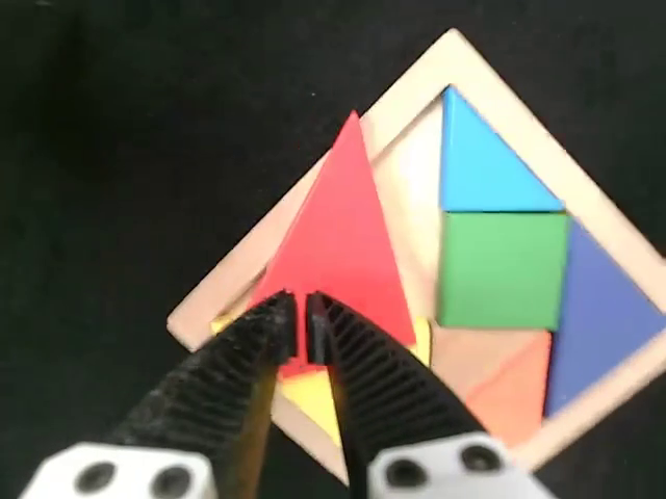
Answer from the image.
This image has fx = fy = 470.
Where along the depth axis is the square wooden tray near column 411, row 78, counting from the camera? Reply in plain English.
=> The camera sees the square wooden tray near column 411, row 78 at a depth of 13.5 centimeters.
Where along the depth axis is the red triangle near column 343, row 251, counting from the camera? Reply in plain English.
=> The camera sees the red triangle near column 343, row 251 at a depth of 14.4 centimeters.
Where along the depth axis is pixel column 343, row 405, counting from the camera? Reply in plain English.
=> The camera sees pixel column 343, row 405 at a depth of 9.3 centimeters.
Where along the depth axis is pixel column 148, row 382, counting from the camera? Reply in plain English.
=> The camera sees pixel column 148, row 382 at a depth of 16.2 centimeters.
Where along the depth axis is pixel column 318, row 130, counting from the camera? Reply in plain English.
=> The camera sees pixel column 318, row 130 at a depth of 14.3 centimeters.
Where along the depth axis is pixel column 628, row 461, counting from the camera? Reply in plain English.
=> The camera sees pixel column 628, row 461 at a depth of 17.4 centimeters.
